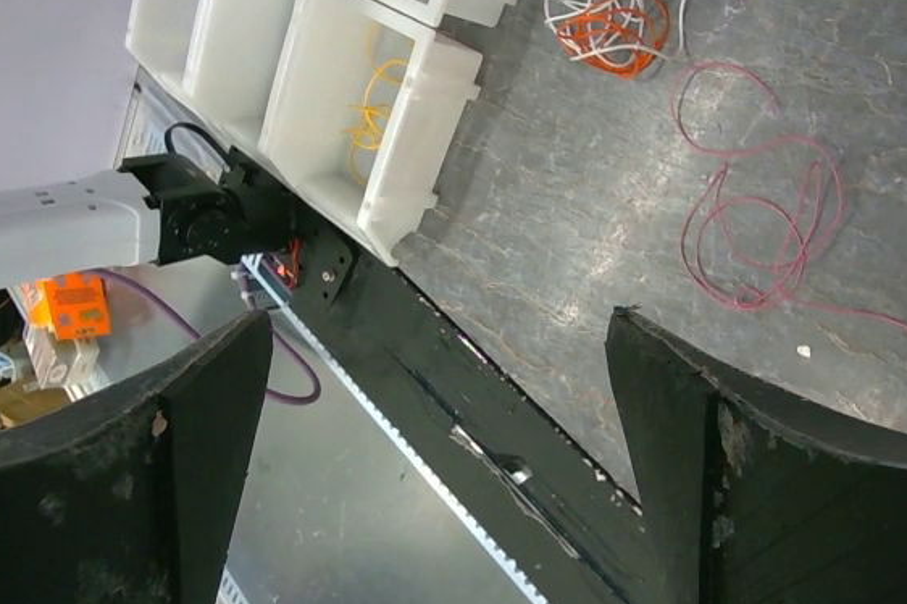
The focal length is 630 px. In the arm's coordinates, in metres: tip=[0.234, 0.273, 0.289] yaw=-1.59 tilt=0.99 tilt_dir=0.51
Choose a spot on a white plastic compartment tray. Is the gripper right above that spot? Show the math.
White plastic compartment tray: pixel (325, 71)
Spot straight below the gripper: (727, 250)
Error right in the image ≈ -0.280 m
Error up in the image ≈ 0.130 m
Image right, in the arm's axes = (cos(yaw), sin(yaw)) = (cos(-1.59), sin(-1.59)) = (-0.019, -1.000)
Image up, in the arm's axes = (-sin(yaw), cos(yaw)) = (1.000, -0.019)
Move = error right · image right + error up · image up = -0.280 · (-0.019, -1.000) + 0.130 · (1.000, -0.019) = (0.135, 0.278) m
Goal = tip + move = (0.234, 0.273) + (0.135, 0.278) = (0.369, 0.551) m
Length of the move = √(0.135² + 0.278²) = 0.309 m
Lined up (within 0.02 m)? 0.309 ≥ 0.02, so no
